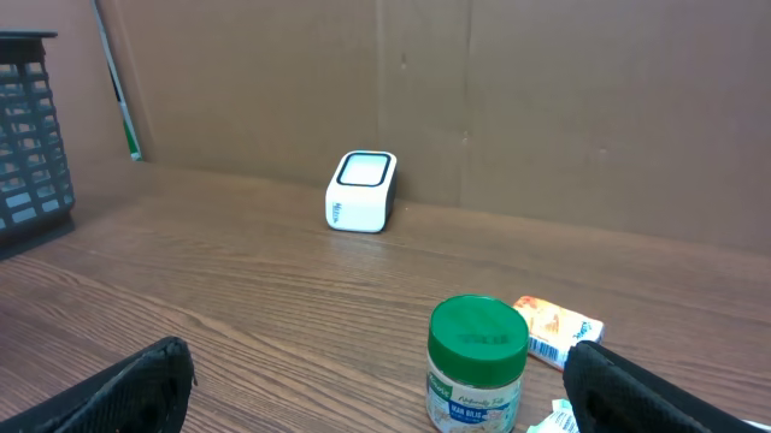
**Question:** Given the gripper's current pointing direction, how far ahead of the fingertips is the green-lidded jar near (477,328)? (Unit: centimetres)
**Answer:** 13.2 centimetres

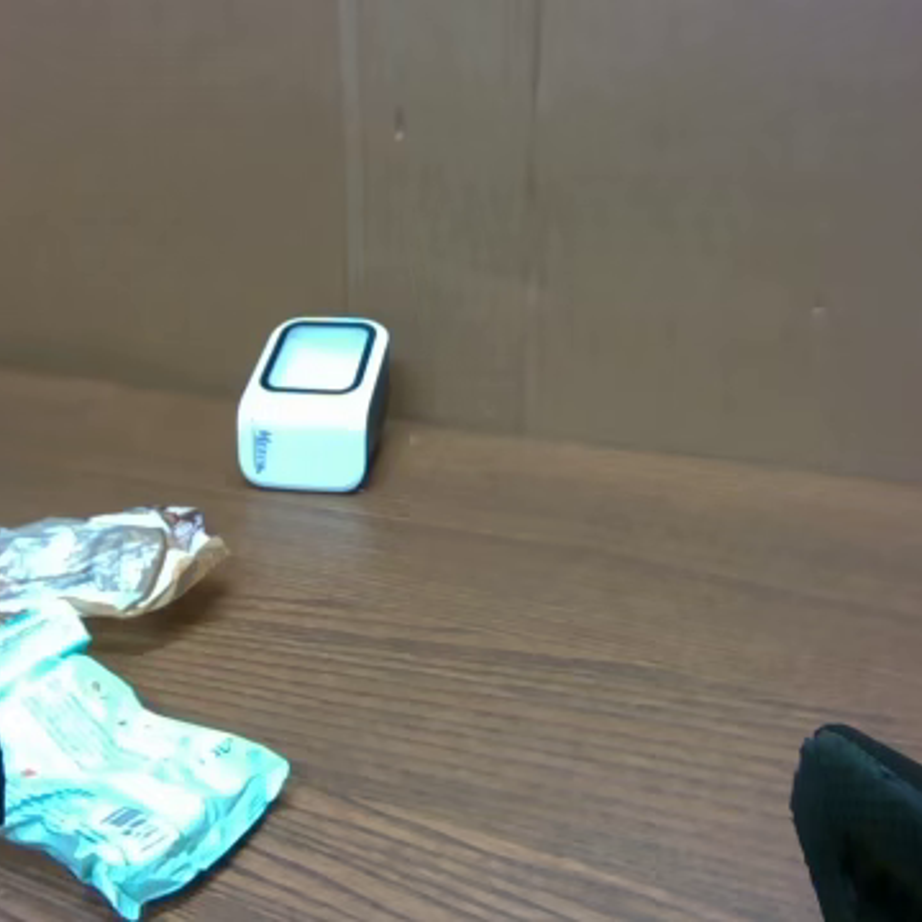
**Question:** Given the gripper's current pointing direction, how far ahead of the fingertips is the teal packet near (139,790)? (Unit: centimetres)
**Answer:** 14.8 centimetres

